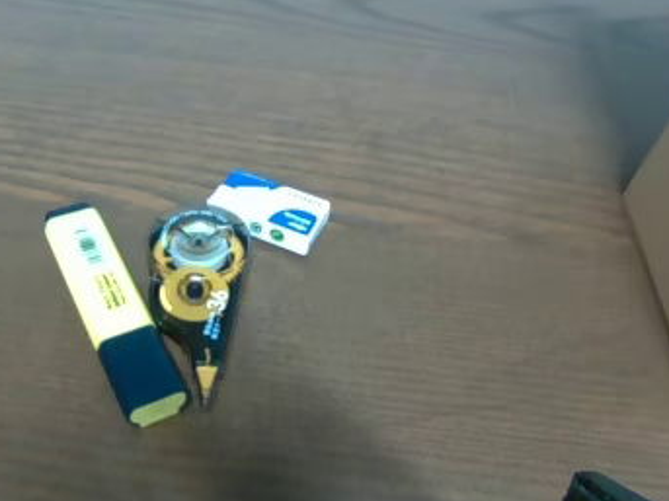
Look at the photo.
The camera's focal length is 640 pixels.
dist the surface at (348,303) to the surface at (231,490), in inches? A string stretched from the surface at (348,303) to the surface at (231,490) would measure 4.0 inches.
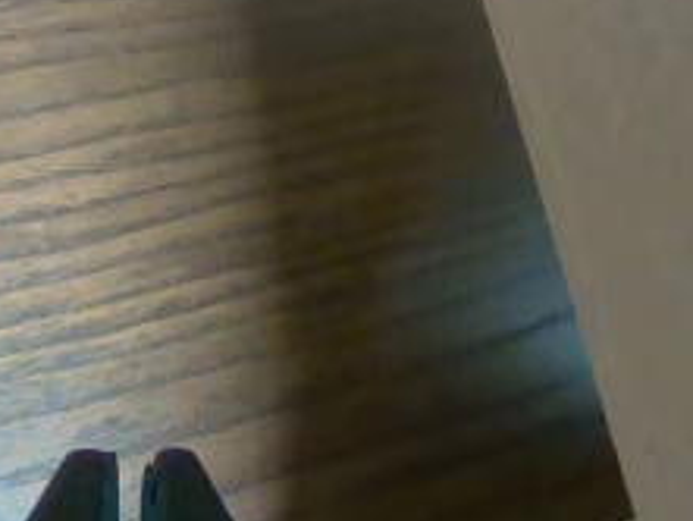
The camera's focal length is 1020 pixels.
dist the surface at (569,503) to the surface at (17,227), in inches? A string stretched from the surface at (569,503) to the surface at (17,227) would measure 6.1 inches.
